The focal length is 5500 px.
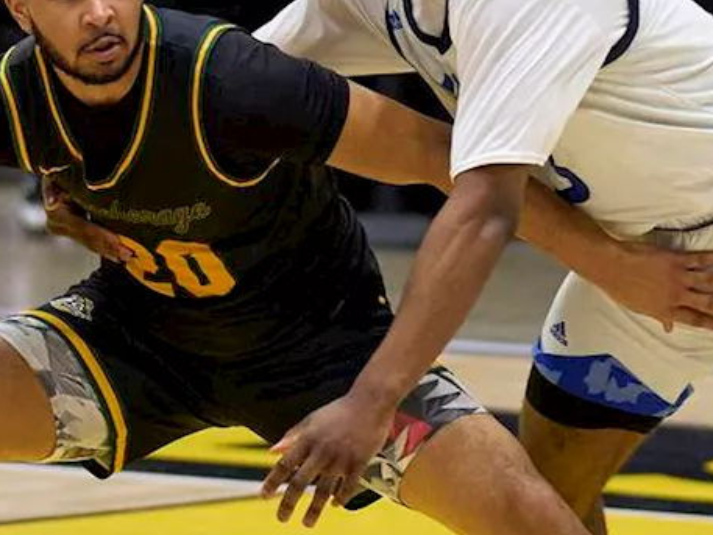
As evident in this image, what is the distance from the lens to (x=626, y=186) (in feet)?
28.6

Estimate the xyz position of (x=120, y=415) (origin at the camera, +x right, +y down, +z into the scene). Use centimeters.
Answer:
(-38, 24, 887)

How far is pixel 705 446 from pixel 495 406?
602mm

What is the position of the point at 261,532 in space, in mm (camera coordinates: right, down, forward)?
(-210, 584, 12117)

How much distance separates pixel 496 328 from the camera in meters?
18.2

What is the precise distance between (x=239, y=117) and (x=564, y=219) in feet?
1.78

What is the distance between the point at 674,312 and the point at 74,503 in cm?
426

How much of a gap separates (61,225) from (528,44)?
115 cm

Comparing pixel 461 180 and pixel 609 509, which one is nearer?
pixel 461 180

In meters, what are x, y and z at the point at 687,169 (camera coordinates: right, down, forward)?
(0.52, -0.15, 8.66)

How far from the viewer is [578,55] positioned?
324 inches

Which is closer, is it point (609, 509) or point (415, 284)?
point (415, 284)

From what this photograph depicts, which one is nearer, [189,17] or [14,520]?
[189,17]

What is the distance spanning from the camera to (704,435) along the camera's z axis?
14.9 meters

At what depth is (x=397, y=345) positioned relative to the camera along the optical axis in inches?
311

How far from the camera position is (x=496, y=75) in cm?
813

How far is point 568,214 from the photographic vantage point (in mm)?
8648

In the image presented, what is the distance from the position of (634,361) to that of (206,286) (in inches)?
29.0

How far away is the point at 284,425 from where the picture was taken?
29.4 ft

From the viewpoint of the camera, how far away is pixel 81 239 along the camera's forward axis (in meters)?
8.91

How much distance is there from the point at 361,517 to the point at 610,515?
1.94 feet
